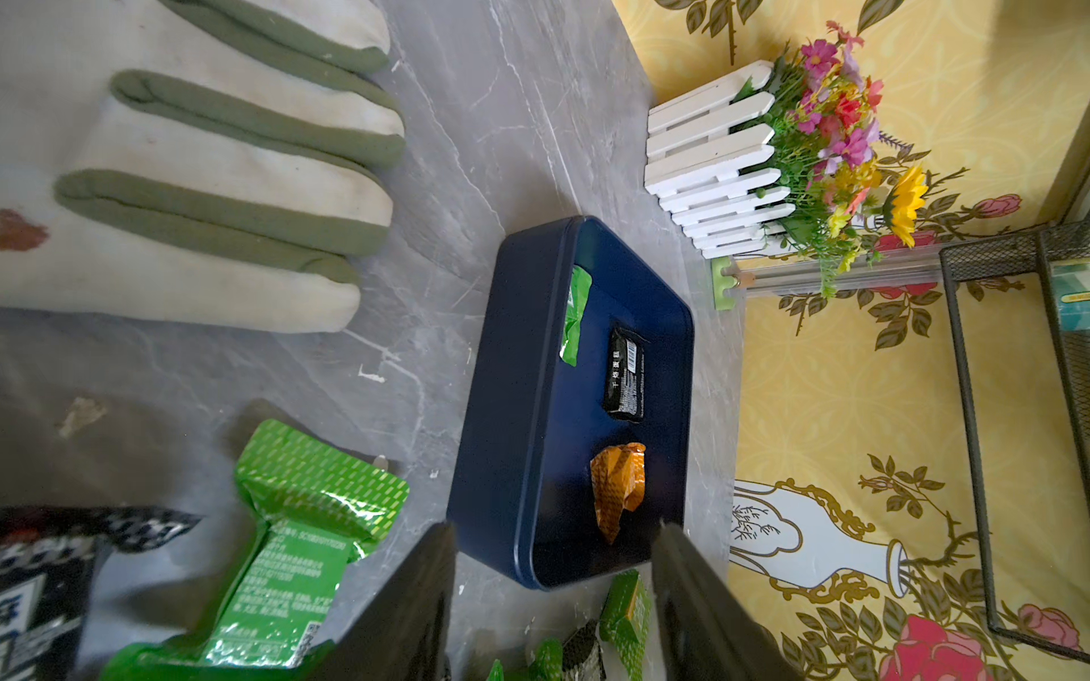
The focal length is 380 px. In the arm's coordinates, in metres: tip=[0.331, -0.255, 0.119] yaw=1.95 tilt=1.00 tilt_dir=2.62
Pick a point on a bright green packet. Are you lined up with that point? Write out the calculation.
Bright green packet: at (581, 301)
Spot straight below the gripper: (352, 469)
Error right in the picture ≈ 0.163 m
Error up in the picture ≈ 0.088 m
Picture right, in the arm's axes = (cos(yaw), sin(yaw)) = (cos(1.95), sin(1.95)) = (-0.370, 0.929)
Picture up, in the arm's axes = (-sin(yaw), cos(yaw)) = (-0.929, -0.370)
Move = error right × picture right + error up × picture up = 0.163 × (-0.370, 0.929) + 0.088 × (-0.929, -0.370) = (-0.142, 0.119) m
Goal = tip + move = (0.331, -0.255) + (-0.142, 0.119) = (0.189, -0.136) m
Distance to move = √((-0.142)² + 0.119²) = 0.185 m
Lined up (within 0.02 m)? 0.185 ≥ 0.02, so no
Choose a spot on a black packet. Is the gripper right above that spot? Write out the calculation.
Black packet: at (622, 403)
Spot straight below the gripper: (352, 469)
Error right in the picture ≈ 0.212 m
Error up in the picture ≈ 0.013 m
Picture right, in the arm's axes = (cos(yaw), sin(yaw)) = (cos(1.95), sin(1.95)) = (-0.370, 0.929)
Picture up, in the arm's axes = (-sin(yaw), cos(yaw)) = (-0.929, -0.370)
Move = error right × picture right + error up × picture up = 0.212 × (-0.370, 0.929) + 0.013 × (-0.929, -0.370) = (-0.091, 0.192) m
Goal = tip + move = (0.331, -0.255) + (-0.091, 0.192) = (0.240, -0.063) m
Distance to move = √((-0.091)² + 0.192²) = 0.212 m
Lined up (within 0.02 m)? 0.212 ≥ 0.02, so no
